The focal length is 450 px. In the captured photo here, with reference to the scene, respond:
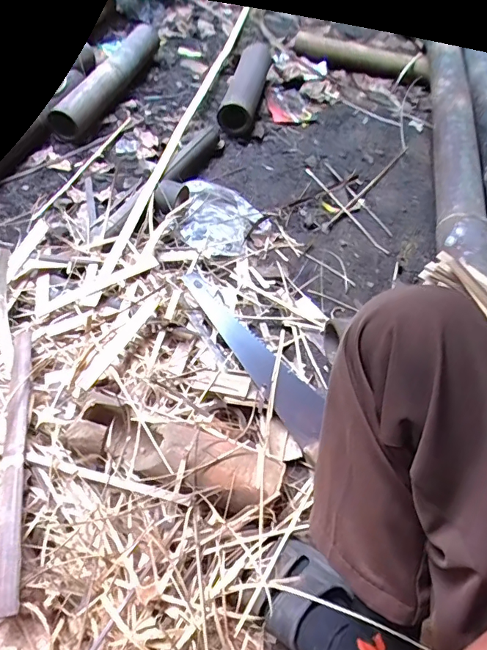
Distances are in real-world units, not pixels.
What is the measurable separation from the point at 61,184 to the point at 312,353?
0.653m

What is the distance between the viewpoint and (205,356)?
738mm

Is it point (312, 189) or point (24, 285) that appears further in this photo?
point (312, 189)

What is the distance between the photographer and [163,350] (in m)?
0.713

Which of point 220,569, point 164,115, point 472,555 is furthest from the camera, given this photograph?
point 164,115

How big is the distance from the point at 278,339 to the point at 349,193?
46.0 cm

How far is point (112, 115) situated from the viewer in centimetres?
111.9

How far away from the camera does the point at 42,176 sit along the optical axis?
98.8 cm

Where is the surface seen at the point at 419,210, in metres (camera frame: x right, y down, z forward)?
(0.404, -0.263, 1.034)

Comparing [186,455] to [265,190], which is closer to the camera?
[186,455]

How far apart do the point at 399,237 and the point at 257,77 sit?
0.554 metres

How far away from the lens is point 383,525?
0.394 metres

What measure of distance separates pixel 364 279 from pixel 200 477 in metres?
0.516

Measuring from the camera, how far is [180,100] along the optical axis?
1.181 m

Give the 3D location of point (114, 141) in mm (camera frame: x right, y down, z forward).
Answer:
(-306, -434, 1067)

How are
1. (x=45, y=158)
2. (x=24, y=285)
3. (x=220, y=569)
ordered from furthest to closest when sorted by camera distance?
(x=45, y=158) → (x=24, y=285) → (x=220, y=569)

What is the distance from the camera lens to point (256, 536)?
0.564m

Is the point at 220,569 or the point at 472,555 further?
the point at 220,569

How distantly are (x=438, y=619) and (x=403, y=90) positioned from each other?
1352mm

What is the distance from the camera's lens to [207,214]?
0.935 m

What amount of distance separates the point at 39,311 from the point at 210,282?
0.985 feet

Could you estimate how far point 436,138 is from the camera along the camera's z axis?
3.587 feet

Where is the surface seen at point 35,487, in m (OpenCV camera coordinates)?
(-0.268, 0.209, 0.581)
